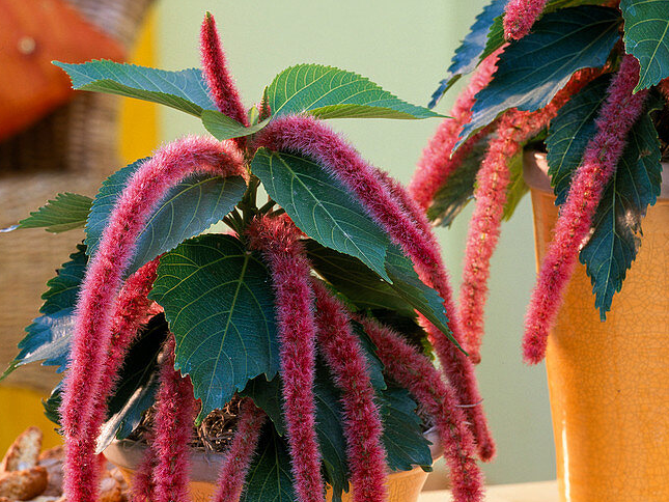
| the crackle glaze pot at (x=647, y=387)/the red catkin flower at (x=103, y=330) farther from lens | The crackle glaze pot. |
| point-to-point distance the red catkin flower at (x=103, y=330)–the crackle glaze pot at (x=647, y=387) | 0.292m. |
